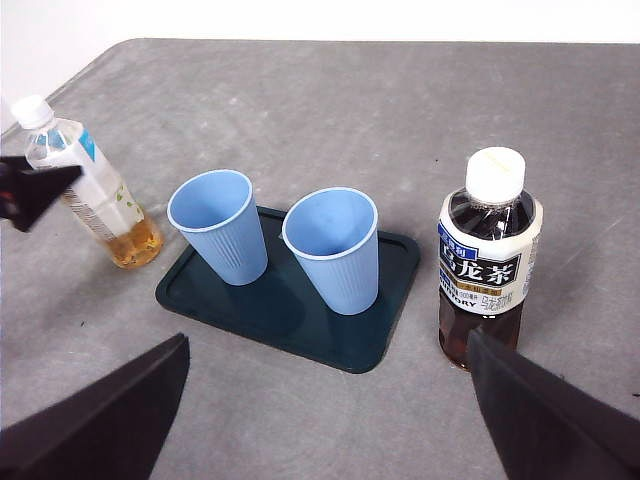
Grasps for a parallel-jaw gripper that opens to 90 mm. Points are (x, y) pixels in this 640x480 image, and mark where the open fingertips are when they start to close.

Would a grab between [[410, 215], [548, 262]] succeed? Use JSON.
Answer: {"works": false, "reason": "misses"}

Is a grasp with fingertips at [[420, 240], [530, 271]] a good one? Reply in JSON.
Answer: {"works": false, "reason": "misses"}

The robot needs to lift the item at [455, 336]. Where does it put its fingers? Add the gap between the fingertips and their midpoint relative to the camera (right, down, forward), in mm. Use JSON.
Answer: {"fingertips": [[429, 189], [558, 232]], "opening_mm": 78, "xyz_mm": [96, -17, 268]}

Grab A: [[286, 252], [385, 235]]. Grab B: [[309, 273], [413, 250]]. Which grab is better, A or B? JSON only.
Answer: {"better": "A", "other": "finger_hits_object"}

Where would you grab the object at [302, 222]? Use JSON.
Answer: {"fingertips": [[286, 255], [383, 227]]}

